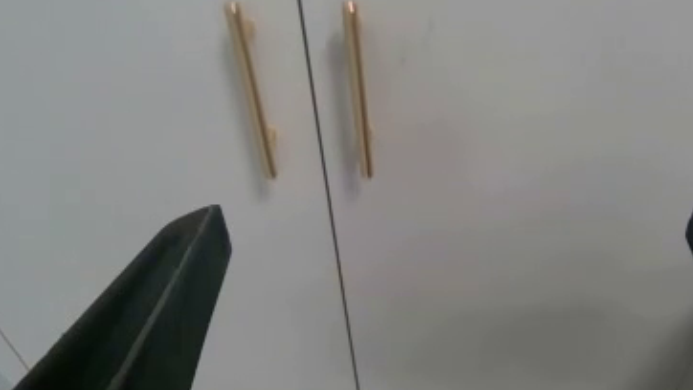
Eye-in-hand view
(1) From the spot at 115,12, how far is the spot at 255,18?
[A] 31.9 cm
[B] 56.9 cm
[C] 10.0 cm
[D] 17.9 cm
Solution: [C] 10.0 cm
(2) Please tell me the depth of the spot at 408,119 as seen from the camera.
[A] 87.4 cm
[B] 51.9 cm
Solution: [B] 51.9 cm
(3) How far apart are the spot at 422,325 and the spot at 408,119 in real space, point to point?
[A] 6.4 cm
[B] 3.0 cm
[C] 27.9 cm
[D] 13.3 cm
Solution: [C] 27.9 cm
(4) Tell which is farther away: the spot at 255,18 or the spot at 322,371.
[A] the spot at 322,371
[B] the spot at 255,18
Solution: [A] the spot at 322,371
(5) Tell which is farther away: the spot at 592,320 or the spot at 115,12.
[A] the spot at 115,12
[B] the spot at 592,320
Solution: [B] the spot at 592,320
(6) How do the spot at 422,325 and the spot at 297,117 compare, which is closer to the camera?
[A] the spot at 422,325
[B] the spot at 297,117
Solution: [B] the spot at 297,117
